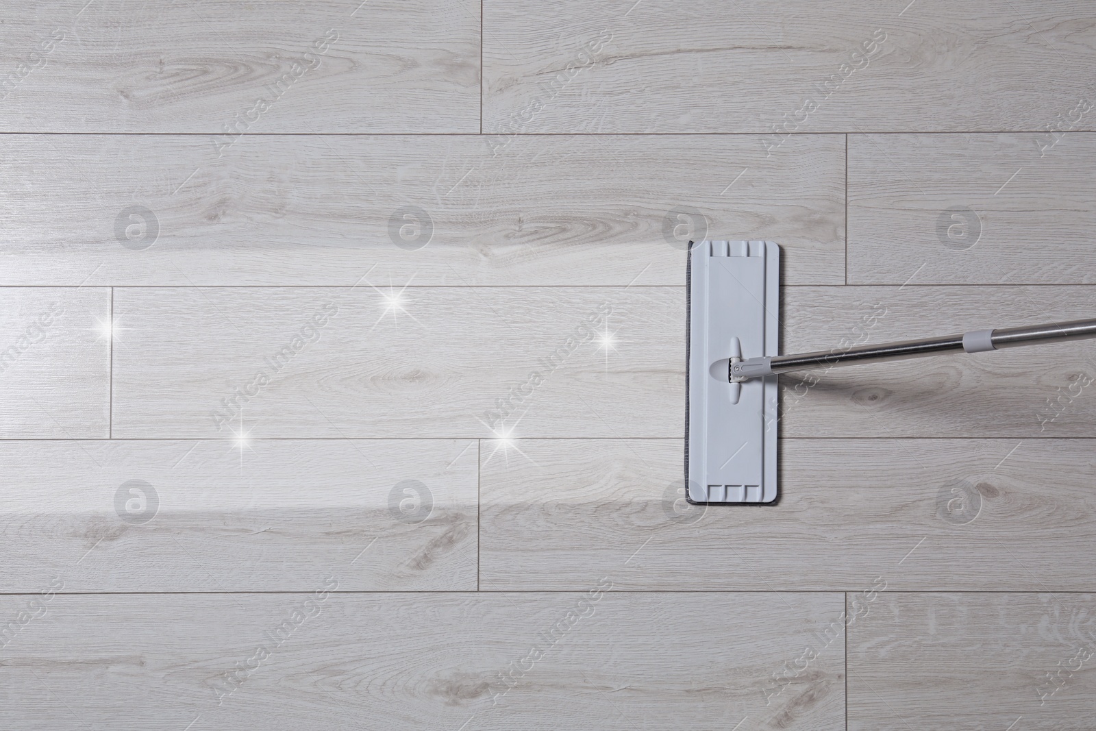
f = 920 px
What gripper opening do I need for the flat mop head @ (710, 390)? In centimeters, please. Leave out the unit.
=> 11.0
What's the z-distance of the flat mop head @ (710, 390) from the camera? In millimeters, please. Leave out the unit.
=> 1148
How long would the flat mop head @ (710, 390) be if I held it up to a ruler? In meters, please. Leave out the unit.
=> 0.330
